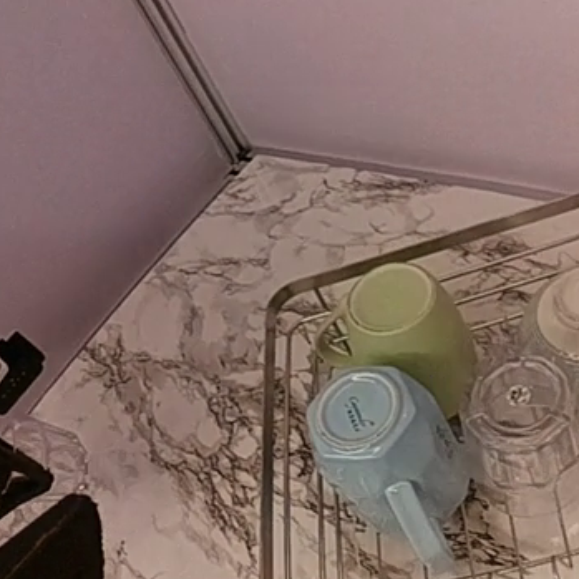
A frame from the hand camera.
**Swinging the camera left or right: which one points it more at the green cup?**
right

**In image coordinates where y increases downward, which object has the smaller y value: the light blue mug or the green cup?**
the green cup

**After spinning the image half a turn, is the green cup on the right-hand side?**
no

